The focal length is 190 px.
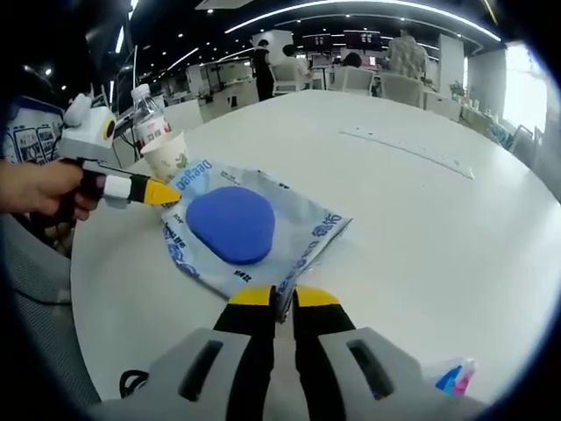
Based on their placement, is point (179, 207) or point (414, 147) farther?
point (414, 147)

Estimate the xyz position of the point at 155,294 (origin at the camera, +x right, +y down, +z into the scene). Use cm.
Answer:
(-12.0, 8.2, 12.9)

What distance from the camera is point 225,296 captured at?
0.406ft

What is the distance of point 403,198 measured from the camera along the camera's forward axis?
0.618 ft

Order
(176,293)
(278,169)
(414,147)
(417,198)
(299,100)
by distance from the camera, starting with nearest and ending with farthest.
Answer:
(176,293) → (417,198) → (278,169) → (414,147) → (299,100)

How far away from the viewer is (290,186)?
227 mm

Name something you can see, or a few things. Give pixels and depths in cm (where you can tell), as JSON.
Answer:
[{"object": "small colourful packet", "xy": [456, 377]}, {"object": "long white strip", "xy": [408, 145], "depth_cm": 29.2}, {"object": "round white table", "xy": [438, 245], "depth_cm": 13.4}, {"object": "bag", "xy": [311, 241], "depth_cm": 14.6}, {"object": "cup", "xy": [166, 158], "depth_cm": 20.7}]

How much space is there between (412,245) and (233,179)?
0.212 m

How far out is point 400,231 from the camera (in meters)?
0.156

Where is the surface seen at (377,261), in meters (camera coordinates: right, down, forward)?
(0.080, 0.047, 0.138)

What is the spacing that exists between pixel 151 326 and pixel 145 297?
1.25 inches

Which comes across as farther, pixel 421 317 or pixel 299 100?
pixel 299 100

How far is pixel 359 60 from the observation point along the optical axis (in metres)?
1.734

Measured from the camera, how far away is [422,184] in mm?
203

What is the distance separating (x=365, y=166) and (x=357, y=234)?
0.423 feet

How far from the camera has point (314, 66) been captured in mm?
2715

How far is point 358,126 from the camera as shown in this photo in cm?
37.0

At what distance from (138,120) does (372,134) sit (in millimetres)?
438
